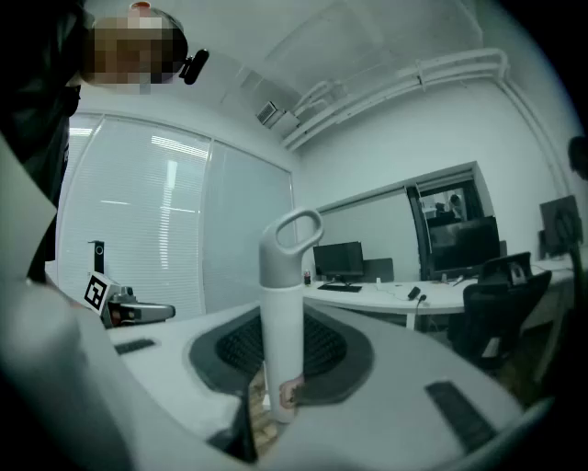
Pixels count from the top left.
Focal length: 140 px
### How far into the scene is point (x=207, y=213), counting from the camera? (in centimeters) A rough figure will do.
Its depth is about 108 cm.

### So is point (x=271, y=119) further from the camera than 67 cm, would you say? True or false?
true

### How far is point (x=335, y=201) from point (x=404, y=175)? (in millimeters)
Estimated: 867 mm.

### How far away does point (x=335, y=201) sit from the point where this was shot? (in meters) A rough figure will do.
I'd estimate 1.75 m.

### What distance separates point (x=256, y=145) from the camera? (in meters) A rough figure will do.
Looks like 1.56 m.

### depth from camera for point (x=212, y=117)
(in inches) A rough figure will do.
Estimated at 47 in.

